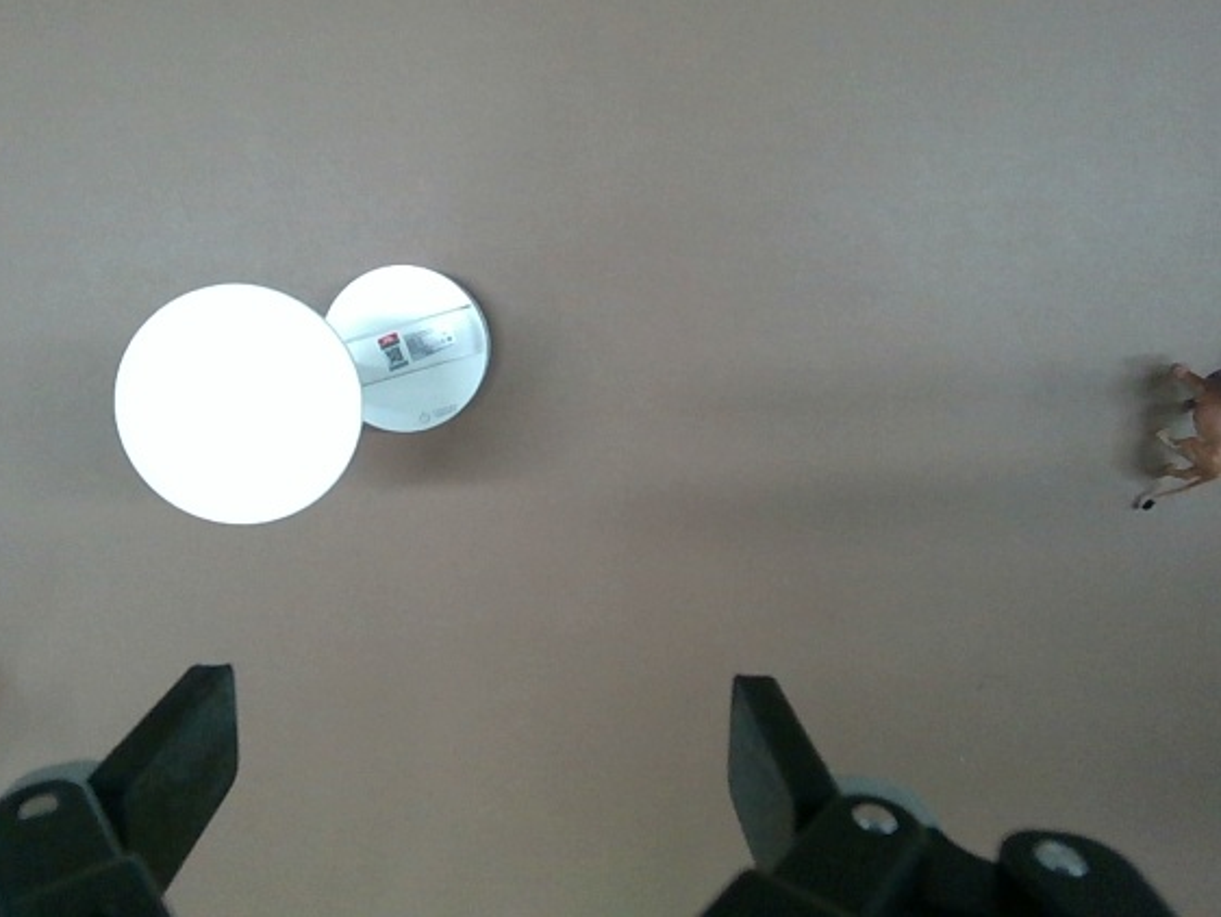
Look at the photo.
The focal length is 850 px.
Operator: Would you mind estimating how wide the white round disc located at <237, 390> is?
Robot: 12 cm
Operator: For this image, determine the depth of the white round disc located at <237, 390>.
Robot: 41 cm
